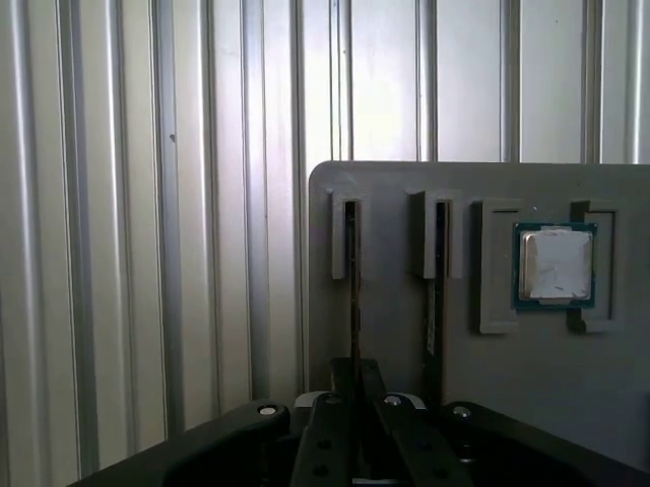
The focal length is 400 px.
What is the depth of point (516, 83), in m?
0.18
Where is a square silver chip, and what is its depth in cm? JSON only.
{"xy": [556, 254], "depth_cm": 16.7}
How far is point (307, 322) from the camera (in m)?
0.18
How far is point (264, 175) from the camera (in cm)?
17.9
